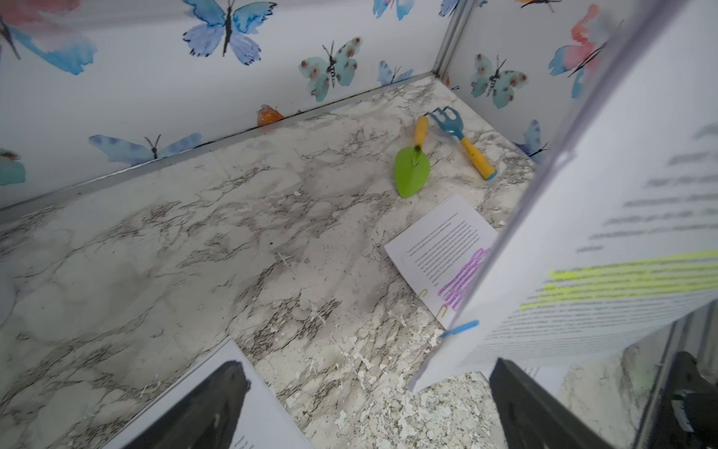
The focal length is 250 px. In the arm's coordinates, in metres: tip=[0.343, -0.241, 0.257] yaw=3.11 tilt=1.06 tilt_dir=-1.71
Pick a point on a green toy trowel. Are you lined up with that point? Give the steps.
Green toy trowel: pixel (412, 167)
Where the gripper would land if it went straight down: (323, 394)
Offset right in the image ≈ 0.136 m
Offset up in the image ≈ 0.340 m
Image right, in the arm's axes = (cos(yaw), sin(yaw)) = (cos(3.11), sin(3.11)) = (-1.000, 0.032)
Image up, in the arm's axes = (-sin(yaw), cos(yaw)) = (-0.032, -1.000)
Move = offset right * image right + offset up * image up = 0.136 * (-1.000, 0.032) + 0.340 * (-0.032, -1.000) = (-0.147, -0.336) m
Target = tip + move = (0.343, -0.241) + (-0.147, -0.336) = (0.196, -0.577) m
Distance to move = sqrt((-0.147)^2 + (-0.336)^2) = 0.367 m
Lined up (within 0.02 m)? 0.367 >= 0.02, so no
